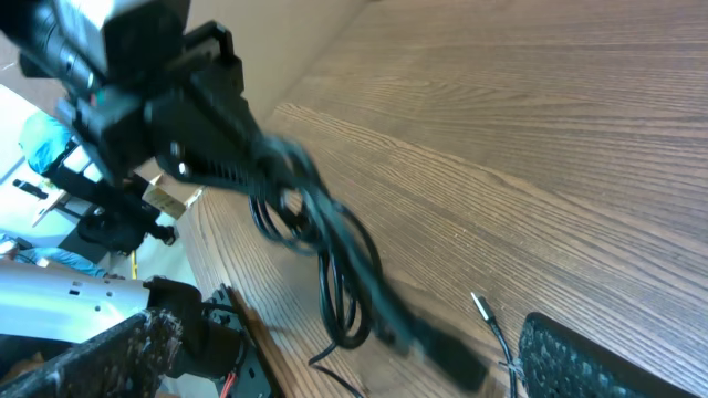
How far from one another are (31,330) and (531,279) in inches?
18.52

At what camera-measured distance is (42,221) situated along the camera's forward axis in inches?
126.28

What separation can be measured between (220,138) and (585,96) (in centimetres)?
42.3

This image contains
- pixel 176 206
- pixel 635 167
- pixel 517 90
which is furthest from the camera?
pixel 176 206

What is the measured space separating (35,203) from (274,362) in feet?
12.545

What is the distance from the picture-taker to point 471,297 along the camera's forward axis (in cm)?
36.1

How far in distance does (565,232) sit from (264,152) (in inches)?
11.86

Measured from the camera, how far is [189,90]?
0.186 m

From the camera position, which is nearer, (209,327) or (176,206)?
(209,327)

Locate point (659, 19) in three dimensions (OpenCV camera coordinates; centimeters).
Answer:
(36.2, -20.9, 41.7)

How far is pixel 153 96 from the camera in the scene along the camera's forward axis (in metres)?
0.177

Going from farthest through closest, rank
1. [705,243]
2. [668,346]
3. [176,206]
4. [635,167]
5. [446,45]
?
[176,206]
[446,45]
[635,167]
[705,243]
[668,346]

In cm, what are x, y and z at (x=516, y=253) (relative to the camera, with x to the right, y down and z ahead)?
(16.6, 5.7, 35.9)

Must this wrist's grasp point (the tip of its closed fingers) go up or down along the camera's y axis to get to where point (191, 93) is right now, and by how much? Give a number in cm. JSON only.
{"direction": "up", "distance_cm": 8.9}

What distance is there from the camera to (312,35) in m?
0.972

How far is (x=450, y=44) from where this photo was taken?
64.3 centimetres

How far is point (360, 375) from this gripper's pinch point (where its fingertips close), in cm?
32.9

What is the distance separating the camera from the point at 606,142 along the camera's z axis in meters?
0.370

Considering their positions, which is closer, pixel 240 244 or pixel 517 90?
pixel 517 90

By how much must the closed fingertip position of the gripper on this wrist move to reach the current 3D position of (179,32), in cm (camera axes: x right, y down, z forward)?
(-8.4, -11.6, 8.0)

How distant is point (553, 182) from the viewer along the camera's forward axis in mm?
379

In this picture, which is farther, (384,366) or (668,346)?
(384,366)

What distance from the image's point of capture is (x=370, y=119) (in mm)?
659

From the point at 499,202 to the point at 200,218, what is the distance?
685mm

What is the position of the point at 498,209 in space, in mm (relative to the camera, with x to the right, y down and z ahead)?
(164, 14, 399)

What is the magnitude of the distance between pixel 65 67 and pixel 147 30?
7.8cm

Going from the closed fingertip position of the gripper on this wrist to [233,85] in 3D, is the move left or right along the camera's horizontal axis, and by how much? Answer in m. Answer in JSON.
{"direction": "left", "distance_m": 0.064}
